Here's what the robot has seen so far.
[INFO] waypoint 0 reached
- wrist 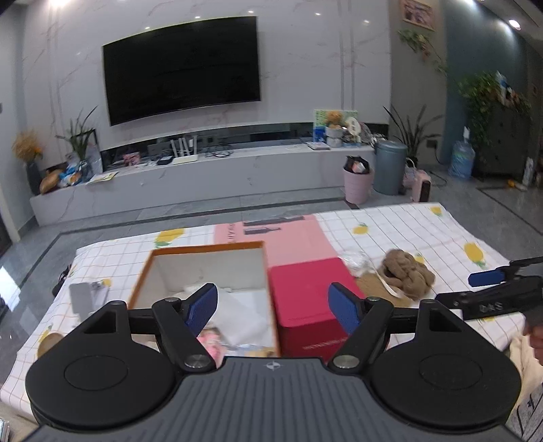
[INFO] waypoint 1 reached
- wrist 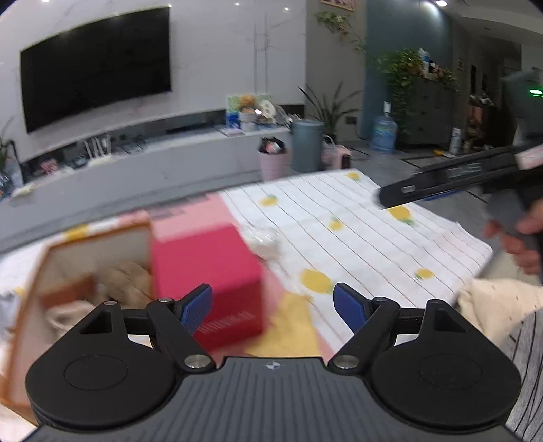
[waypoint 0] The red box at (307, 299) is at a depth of 30.8cm.
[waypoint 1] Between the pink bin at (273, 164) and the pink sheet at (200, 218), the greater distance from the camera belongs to the pink bin.
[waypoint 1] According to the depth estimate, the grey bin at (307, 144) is 177.2cm from the camera.
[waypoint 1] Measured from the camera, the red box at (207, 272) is 26.6cm away.
